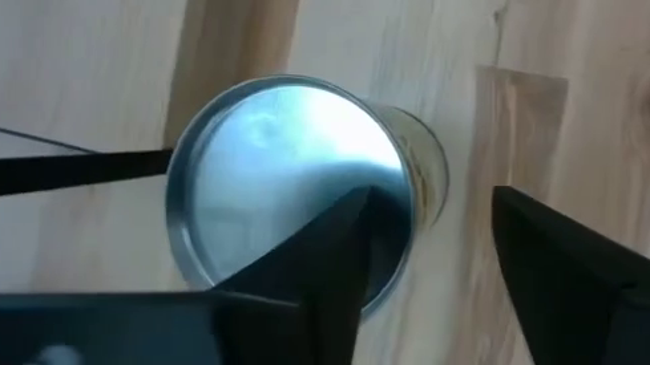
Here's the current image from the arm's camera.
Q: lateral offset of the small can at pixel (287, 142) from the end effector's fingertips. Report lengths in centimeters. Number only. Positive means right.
-3
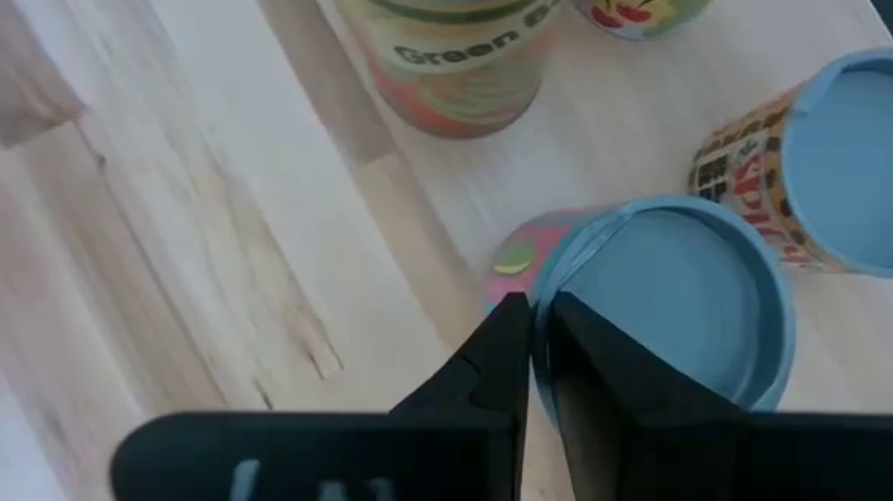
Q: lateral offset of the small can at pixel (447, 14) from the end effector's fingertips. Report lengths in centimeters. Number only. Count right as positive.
-2
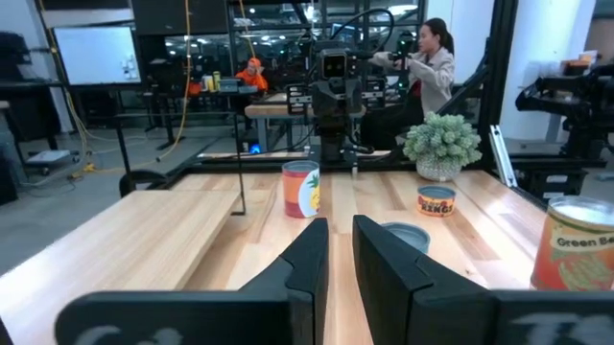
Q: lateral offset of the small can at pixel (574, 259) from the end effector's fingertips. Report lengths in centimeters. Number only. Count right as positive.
25
